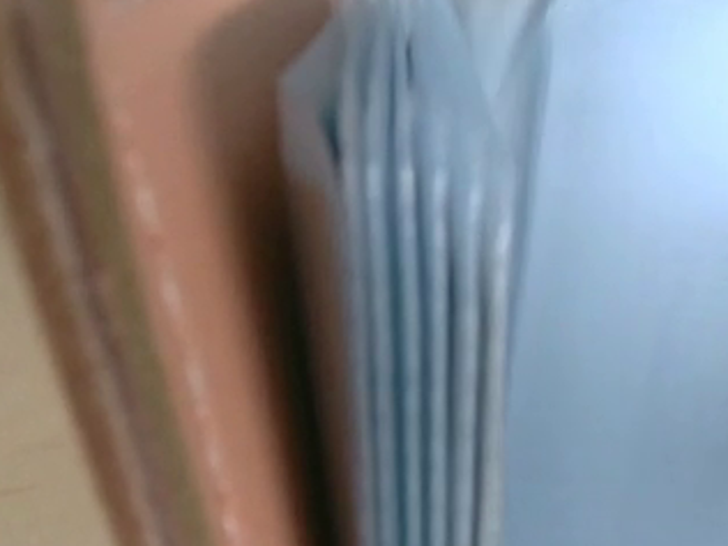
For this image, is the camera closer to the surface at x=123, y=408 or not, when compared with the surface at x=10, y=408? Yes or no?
yes
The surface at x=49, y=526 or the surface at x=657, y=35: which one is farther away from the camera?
the surface at x=49, y=526
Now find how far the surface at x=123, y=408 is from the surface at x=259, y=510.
~1.0 cm
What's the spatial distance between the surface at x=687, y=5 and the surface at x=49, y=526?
~28.5 cm
